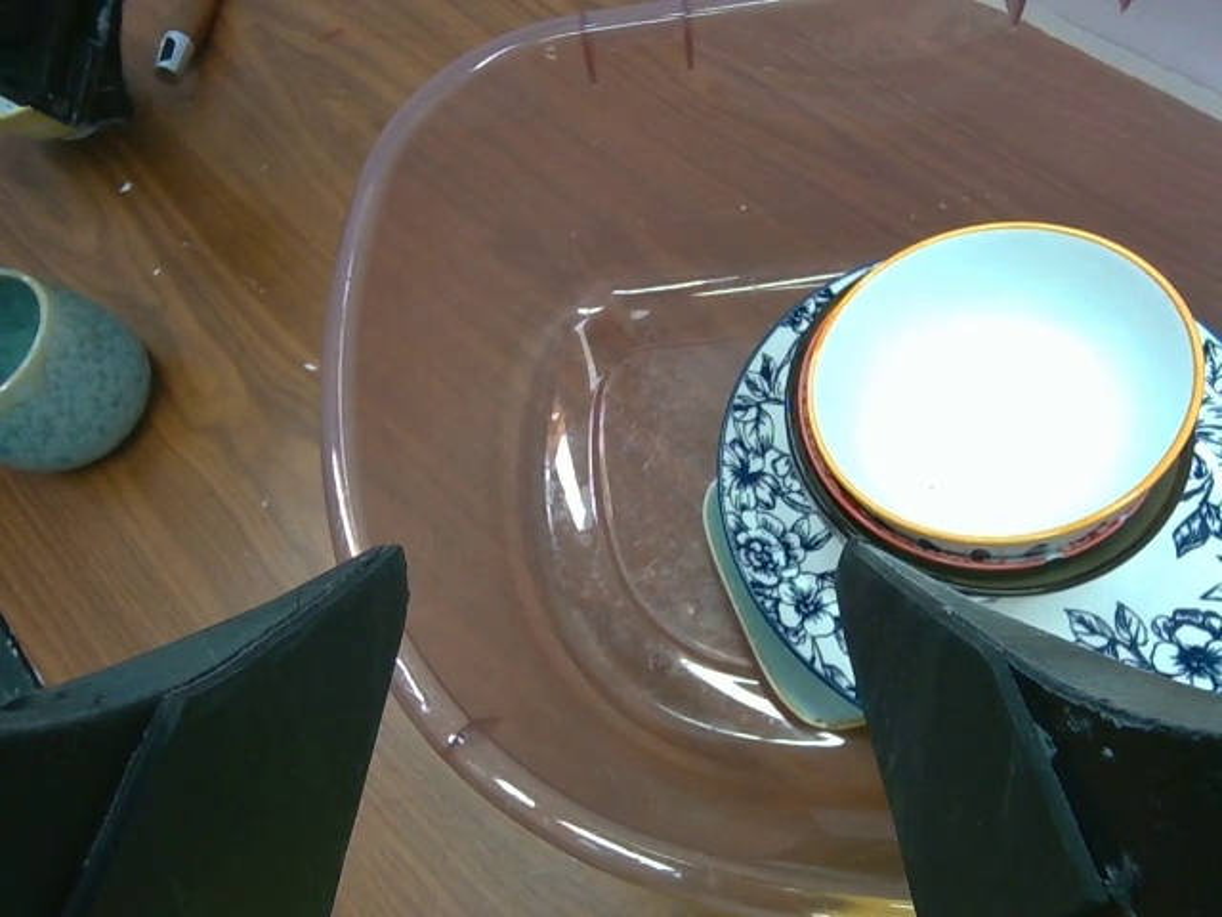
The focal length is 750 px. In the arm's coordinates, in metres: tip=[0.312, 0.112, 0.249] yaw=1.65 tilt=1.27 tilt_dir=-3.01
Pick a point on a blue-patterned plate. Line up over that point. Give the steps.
Blue-patterned plate: pixel (1152, 612)
Where the gripper would land: (689, 687)
Offset right in the picture ≈ 0.178 m
Offset up in the picture ≈ 0.017 m
Picture right, in the arm's axes = (cos(yaw), sin(yaw)) = (cos(1.65), sin(1.65)) = (-0.079, 0.997)
Picture up, in the arm's axes = (-sin(yaw), cos(yaw)) = (-0.997, -0.079)
Move = offset right × picture right + offset up × picture up = 0.178 × (-0.079, 0.997) + 0.017 × (-0.997, -0.079) = (-0.031, 0.176) m
Target = tip + move = (0.312, 0.112) + (-0.031, 0.176) = (0.281, 0.288) m
Distance to move = √((-0.031)² + 0.176²) = 0.179 m
Lined up before the move (within 0.02 m)? 0.179 ≥ 0.02, so no
